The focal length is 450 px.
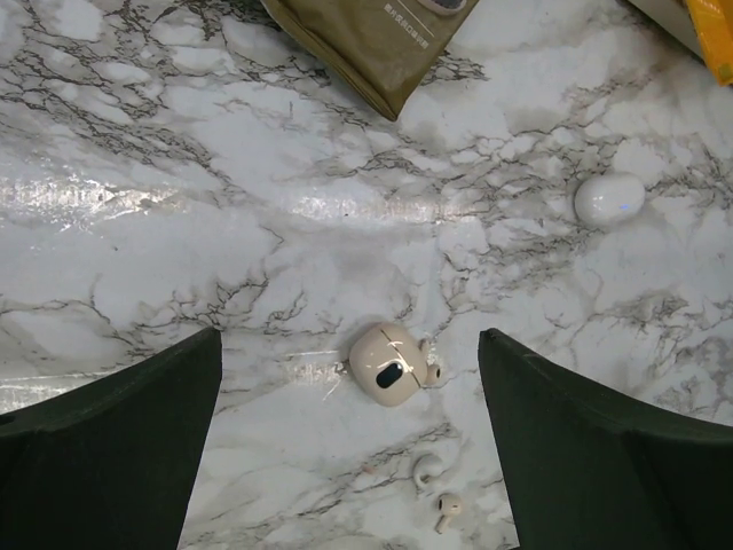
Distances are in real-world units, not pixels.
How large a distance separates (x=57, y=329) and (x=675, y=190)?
1.650ft

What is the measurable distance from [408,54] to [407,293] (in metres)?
0.153

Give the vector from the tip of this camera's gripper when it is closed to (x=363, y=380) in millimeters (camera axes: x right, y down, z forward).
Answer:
(3, 46, 141)

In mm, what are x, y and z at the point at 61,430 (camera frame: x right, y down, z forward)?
(-49, 24, 70)

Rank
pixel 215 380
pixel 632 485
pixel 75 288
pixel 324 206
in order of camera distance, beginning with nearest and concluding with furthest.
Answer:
pixel 632 485, pixel 215 380, pixel 75 288, pixel 324 206

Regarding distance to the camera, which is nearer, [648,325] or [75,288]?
[75,288]

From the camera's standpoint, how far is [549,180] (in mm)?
359

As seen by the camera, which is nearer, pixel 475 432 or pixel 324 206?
pixel 324 206

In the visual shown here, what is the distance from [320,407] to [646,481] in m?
0.256

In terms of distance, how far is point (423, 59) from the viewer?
26.8 cm

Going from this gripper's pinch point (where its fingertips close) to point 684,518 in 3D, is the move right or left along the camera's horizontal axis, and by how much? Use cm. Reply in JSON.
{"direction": "right", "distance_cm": 4.7}

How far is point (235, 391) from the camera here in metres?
0.277

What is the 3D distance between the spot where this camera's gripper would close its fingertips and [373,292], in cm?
15.9

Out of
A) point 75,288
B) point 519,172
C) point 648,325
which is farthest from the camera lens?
point 648,325

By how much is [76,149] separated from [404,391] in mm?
237

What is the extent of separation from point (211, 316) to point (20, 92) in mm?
148

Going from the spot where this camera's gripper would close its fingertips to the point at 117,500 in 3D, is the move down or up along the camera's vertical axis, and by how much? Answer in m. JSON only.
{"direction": "down", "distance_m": 0.024}

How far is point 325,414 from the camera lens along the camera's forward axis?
30.2cm

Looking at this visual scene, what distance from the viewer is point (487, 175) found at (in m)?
0.336

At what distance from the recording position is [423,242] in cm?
31.9

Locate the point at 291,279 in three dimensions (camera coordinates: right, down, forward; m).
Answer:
(-0.049, -0.001, 0.285)

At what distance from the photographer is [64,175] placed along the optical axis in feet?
0.764

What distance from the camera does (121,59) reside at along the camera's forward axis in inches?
9.39

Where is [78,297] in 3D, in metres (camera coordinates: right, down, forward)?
(-0.157, 0.009, 0.240)

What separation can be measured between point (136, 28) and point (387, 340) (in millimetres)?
229

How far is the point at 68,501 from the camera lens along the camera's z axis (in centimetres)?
7.2

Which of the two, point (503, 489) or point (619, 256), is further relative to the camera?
point (619, 256)
